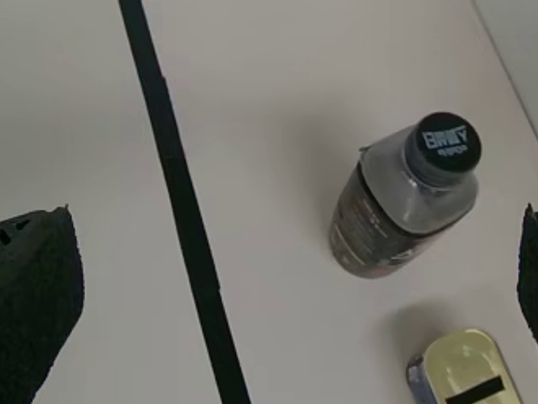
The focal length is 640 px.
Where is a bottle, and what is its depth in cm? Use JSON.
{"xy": [413, 184], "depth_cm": 36.1}
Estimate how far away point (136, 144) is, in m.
0.479
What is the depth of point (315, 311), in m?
0.460
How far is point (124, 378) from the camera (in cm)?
41.1
